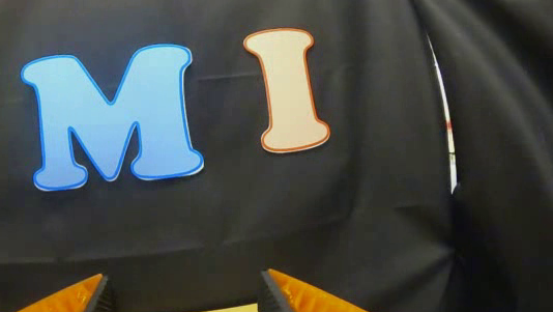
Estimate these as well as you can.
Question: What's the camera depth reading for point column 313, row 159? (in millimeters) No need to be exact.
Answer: 713 mm

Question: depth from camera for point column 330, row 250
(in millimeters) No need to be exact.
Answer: 739 mm

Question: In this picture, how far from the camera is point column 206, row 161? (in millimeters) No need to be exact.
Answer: 632 mm

